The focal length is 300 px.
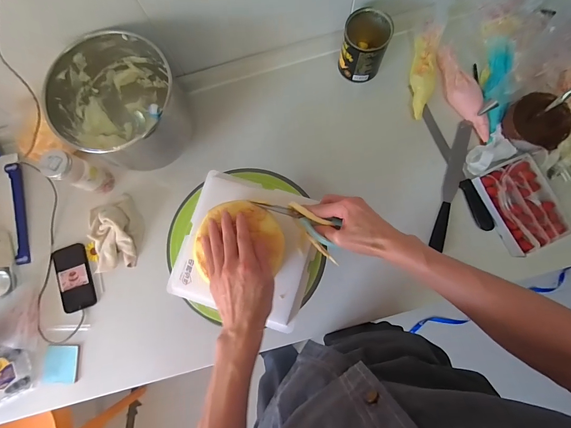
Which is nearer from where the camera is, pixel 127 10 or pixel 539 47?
pixel 127 10

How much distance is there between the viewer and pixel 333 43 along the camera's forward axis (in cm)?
71.0

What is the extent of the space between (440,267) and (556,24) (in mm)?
591

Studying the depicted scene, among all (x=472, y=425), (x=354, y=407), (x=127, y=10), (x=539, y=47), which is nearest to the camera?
(x=472, y=425)

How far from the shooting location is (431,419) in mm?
241

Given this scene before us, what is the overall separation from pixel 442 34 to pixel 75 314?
105.5 cm

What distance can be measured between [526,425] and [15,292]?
900mm

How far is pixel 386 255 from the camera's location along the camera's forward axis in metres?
0.404

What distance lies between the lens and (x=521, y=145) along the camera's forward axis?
2.073 feet

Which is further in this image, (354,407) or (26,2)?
(26,2)

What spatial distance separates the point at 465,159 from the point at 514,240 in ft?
0.650

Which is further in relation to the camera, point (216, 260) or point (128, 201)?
point (128, 201)

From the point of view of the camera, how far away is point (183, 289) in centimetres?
52.7

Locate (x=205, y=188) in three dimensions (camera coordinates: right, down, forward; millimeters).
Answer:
(-152, -48, 561)

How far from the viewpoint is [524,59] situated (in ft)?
2.058

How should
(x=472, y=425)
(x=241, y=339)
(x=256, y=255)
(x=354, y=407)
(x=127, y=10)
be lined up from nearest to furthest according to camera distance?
(x=472, y=425) → (x=354, y=407) → (x=241, y=339) → (x=256, y=255) → (x=127, y=10)

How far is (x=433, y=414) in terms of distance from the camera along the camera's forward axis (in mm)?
245

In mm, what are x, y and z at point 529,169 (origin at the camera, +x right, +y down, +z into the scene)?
(519, -95, 633)

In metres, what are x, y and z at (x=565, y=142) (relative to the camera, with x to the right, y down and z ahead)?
(0.605, -0.155, 0.645)

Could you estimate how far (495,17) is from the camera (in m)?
0.686

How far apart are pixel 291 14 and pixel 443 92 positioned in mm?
400

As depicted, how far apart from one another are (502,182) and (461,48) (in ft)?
1.158

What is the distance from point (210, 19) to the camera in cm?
68.9
